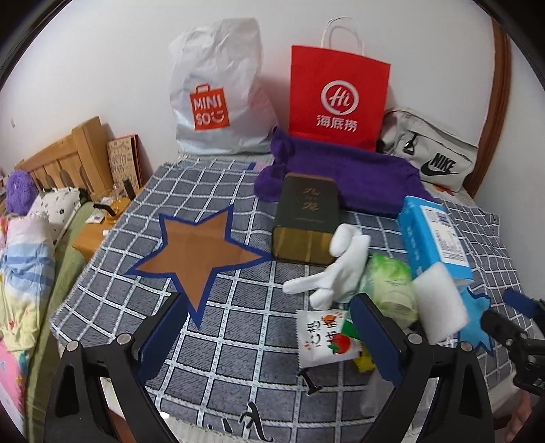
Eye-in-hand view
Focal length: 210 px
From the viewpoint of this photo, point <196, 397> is 146 mm away.
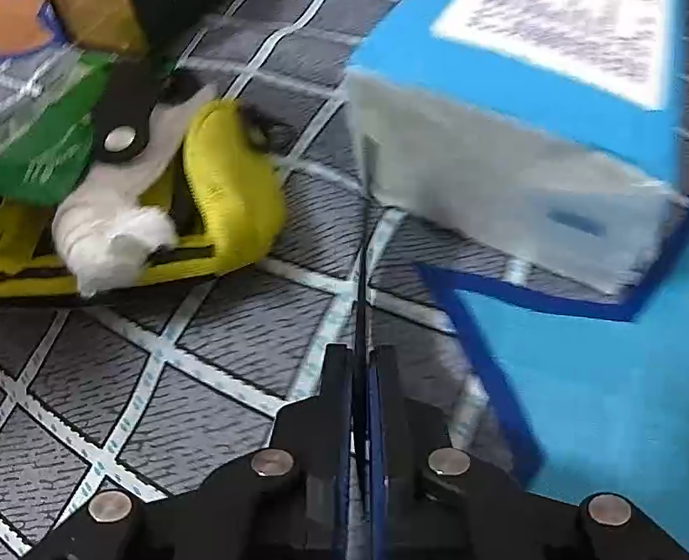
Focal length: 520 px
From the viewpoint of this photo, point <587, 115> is 106 mm away.
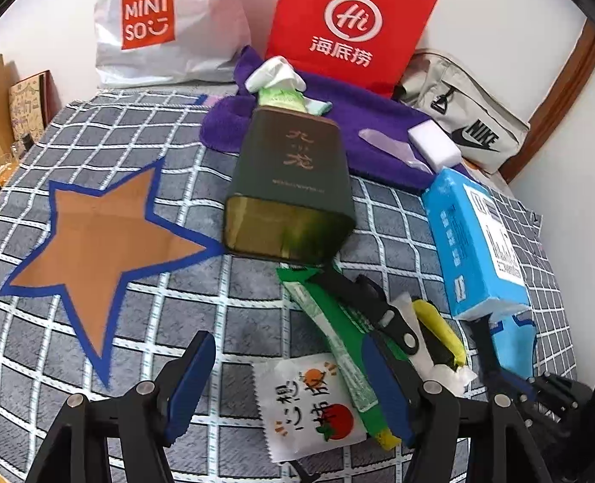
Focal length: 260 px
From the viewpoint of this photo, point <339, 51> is 329 mm away.
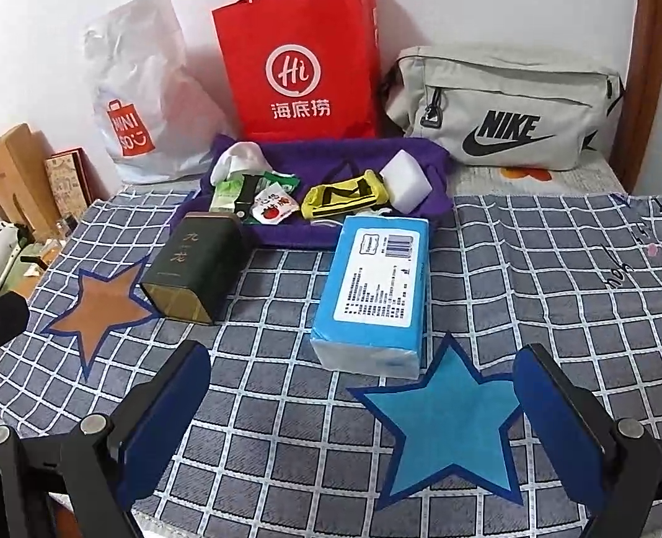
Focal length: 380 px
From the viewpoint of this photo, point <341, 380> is 336 mm away.
